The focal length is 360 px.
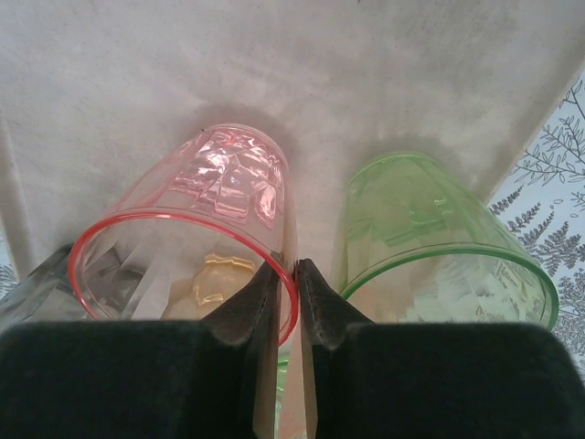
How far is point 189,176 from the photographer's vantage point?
14.9cm

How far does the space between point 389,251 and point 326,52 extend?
99 millimetres

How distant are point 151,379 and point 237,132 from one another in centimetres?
16.2

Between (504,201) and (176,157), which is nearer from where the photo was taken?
(176,157)

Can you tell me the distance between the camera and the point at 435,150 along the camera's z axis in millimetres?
190

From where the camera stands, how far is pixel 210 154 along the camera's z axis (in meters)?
0.17

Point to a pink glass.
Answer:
(229,187)

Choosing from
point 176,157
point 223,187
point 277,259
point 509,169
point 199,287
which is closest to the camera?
point 277,259

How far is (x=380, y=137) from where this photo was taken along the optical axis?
187 mm

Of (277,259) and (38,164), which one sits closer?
(277,259)

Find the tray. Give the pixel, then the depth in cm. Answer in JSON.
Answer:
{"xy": [275, 64], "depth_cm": 16.7}

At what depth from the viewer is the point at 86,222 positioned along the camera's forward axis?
0.751 feet

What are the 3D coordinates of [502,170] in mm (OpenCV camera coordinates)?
(115, -26, 197)

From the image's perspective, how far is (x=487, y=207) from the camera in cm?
21.2

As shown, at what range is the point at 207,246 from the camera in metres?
0.23

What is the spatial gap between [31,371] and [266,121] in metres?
0.16

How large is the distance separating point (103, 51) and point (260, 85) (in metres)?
0.07

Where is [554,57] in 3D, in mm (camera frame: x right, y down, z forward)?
(117, -72, 161)

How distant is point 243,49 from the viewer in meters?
0.16

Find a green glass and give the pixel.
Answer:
(420, 215)
